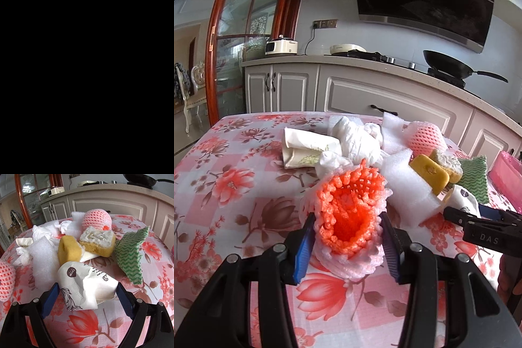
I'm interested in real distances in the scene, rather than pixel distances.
Pixel <361, 50> and pixel <347, 146> are 0.968 m apart.
Pixel <226, 135> and pixel <296, 112> are 0.230 m apart.
Pixel <480, 169> and pixel <265, 197> are 0.369 m apart.
Of pixel <296, 112> and pixel <226, 135>, the one sitting further away is pixel <296, 112>.
